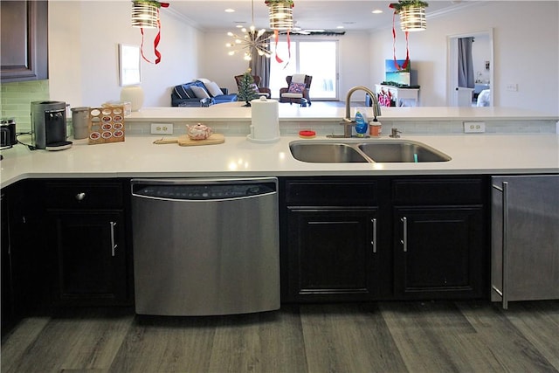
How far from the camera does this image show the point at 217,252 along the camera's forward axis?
7.47 feet

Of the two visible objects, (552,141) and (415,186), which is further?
(552,141)

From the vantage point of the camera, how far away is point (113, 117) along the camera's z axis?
9.91 ft

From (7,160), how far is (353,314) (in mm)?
1933

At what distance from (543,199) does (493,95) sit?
607 cm

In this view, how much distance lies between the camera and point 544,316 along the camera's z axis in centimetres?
240

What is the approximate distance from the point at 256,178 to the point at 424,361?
107cm

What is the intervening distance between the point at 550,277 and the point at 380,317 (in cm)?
85

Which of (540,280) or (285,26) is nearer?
(540,280)

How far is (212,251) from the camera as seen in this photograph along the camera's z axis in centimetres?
227

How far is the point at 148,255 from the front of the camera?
2295 millimetres

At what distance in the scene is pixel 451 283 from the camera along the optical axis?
2430 millimetres

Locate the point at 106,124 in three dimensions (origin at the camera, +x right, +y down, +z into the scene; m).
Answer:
(-1.06, -0.38, 3.00)

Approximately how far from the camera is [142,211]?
2.27 meters

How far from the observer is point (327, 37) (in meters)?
15.4

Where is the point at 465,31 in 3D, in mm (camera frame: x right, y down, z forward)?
(3381, -2816, 8930)

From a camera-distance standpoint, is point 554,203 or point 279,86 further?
point 279,86

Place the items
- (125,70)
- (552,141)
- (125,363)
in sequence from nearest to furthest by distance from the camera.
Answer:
(125,363), (552,141), (125,70)

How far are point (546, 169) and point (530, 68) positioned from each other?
535 centimetres

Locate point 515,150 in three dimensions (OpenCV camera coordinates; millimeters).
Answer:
(1309, -198, 2717)

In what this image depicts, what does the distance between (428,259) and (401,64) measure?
33.9 feet

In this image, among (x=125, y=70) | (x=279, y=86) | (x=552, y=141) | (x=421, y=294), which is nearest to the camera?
(x=421, y=294)

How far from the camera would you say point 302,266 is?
241cm
